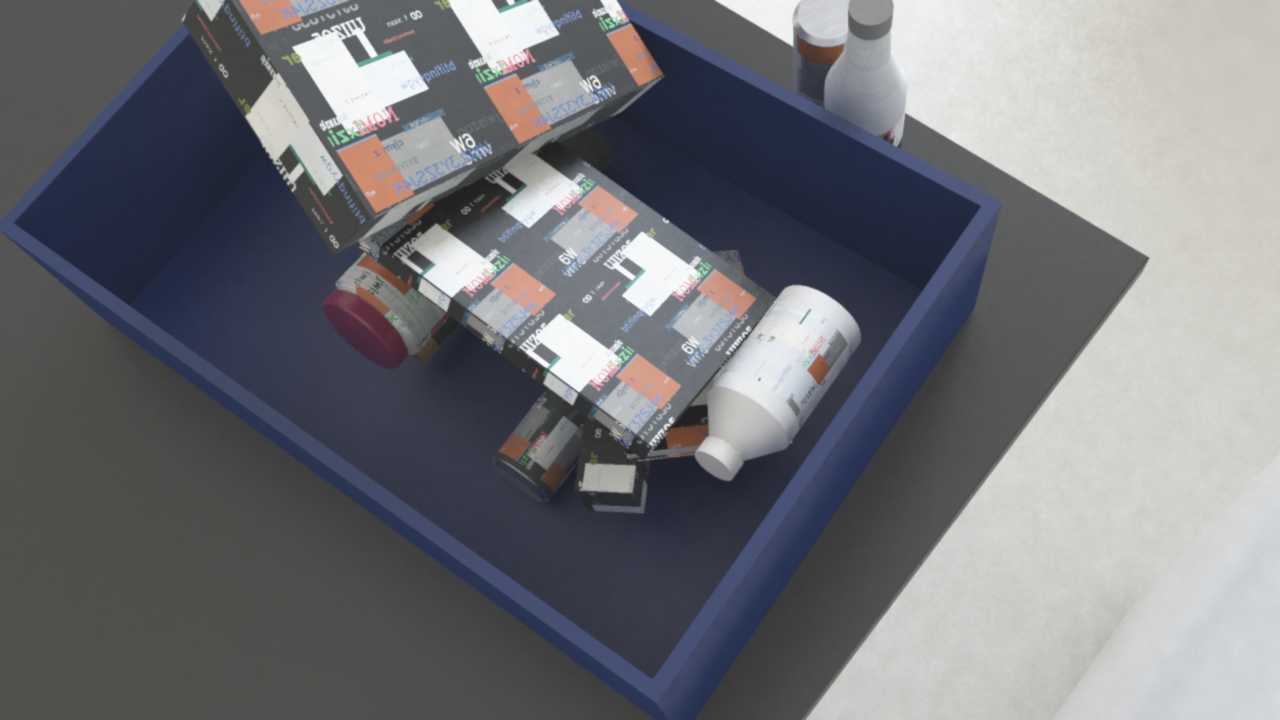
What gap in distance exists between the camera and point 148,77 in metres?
1.032

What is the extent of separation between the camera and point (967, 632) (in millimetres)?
1702

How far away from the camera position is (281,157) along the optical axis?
847 mm

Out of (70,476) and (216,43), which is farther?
(70,476)

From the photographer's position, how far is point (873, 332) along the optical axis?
1.062 m

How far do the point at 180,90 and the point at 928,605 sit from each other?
1109 mm

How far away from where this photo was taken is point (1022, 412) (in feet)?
3.367

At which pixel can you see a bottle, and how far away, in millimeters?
(776,379), 891 millimeters

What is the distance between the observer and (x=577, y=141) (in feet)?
3.587

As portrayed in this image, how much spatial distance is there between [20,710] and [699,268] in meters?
0.615

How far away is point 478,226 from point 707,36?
384 millimetres

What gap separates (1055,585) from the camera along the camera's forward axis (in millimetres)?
1712

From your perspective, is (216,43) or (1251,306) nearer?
(216,43)

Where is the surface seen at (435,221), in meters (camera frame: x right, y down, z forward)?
(-0.135, -0.091, 0.896)

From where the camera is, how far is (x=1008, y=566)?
5.668 ft

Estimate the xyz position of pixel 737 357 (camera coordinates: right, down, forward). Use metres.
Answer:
(0.066, -0.002, 0.914)

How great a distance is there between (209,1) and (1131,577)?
1338mm

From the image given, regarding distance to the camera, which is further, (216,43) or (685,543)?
(685,543)
